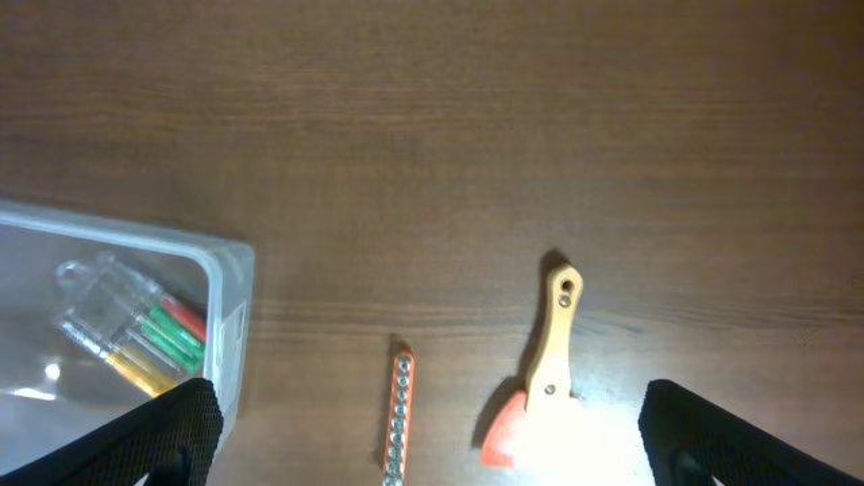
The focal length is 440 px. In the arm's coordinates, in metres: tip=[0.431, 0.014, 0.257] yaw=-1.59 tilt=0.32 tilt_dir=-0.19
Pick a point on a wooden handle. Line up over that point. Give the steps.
Wooden handle: at (547, 377)
Going straight down, the gripper lands at: (411, 245)
Gap right in the picture ≈ 0.113 m
Gap up in the picture ≈ -0.107 m
Picture right, in the arm's axes = (cos(yaw), sin(yaw)) = (cos(-1.59), sin(-1.59)) = (-0.019, -1.000)
Picture up, in the arm's axes = (-sin(yaw), cos(yaw)) = (1.000, -0.019)
Move = gap right * picture right + gap up * picture up = 0.113 * (-0.019, -1.000) + (-0.107) * (1.000, -0.019) = (-0.109, -0.111) m
New position = tip + move = (0.431, 0.014) + (-0.109, -0.111) = (0.322, -0.097) m
Distance to move = sqrt((-0.109)^2 + (-0.111)^2) = 0.156 m
Lined up before the move (within 0.02 m)? 0.156 >= 0.02, so no
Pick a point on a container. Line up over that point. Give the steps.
Container: at (68, 393)
Going straight down, the gripper lands at: (411, 245)
Gap right in the picture ≈ -0.285 m
Gap up in the picture ≈ -0.125 m
Picture right, in the arm's axes = (cos(yaw), sin(yaw)) = (cos(-1.59), sin(-1.59)) = (-0.019, -1.000)
Picture up, in the arm's axes = (-sin(yaw), cos(yaw)) = (1.000, -0.019)
Move = gap right * picture right + gap up * picture up = -0.285 * (-0.019, -1.000) + (-0.125) * (1.000, -0.019) = (-0.120, 0.287) m
New position = tip + move = (0.431, 0.014) + (-0.120, 0.287) = (0.311, 0.301) m
Distance to move = sqrt((-0.120)^2 + 0.287^2) = 0.311 m
Lined up before the move (within 0.02 m)? 0.311 >= 0.02, so no
